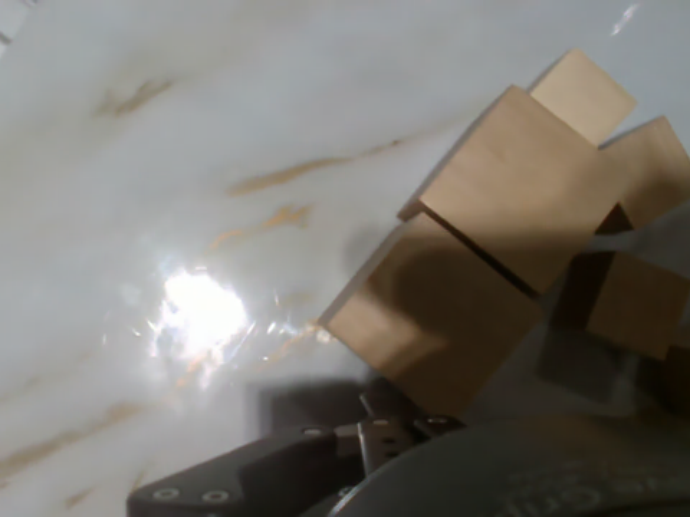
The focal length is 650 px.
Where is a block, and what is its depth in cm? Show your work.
Position in the image: (429, 315)
Endpoints: (384, 374), (480, 258)
Apparent size = √((480 − 384)² + (374 − 258)²) = 151 px
Real size ≈ 4.8 cm
Depth = focal length × real size / apparent size = 650 × 4.8 / 151 = 20.7 cm
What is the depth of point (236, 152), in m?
0.259
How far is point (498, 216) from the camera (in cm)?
20.7
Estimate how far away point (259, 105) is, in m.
0.260
